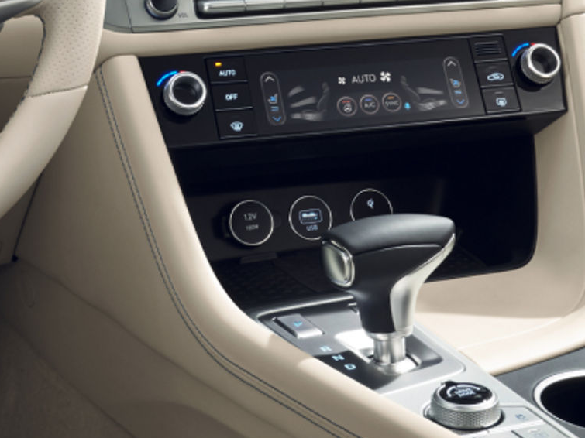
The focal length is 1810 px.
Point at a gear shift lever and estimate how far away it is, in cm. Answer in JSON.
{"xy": [387, 273], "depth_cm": 115.4}
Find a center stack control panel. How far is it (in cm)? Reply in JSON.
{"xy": [353, 86], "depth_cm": 134.8}
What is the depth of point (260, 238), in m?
1.366
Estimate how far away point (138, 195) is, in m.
1.271
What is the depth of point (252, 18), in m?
1.319
